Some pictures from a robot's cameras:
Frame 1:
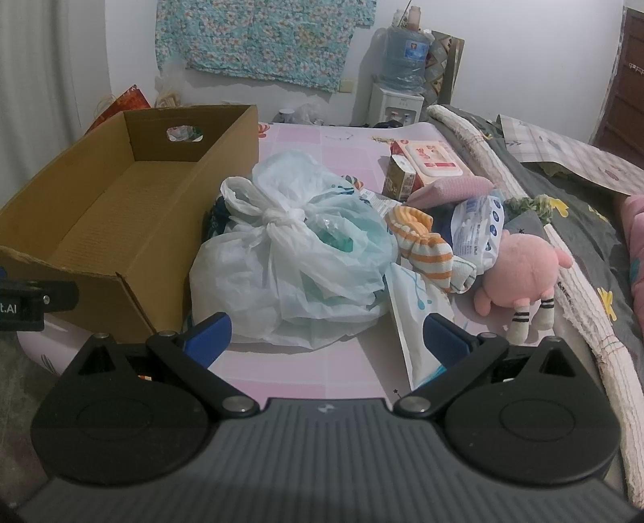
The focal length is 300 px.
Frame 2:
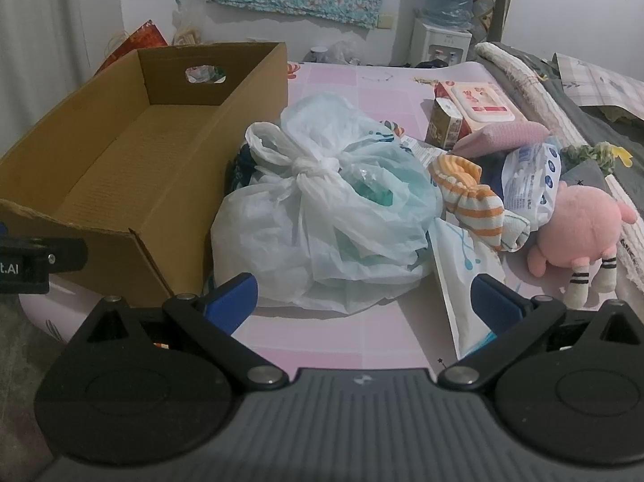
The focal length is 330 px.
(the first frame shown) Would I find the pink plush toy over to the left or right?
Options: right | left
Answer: right
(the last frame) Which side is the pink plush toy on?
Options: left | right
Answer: right
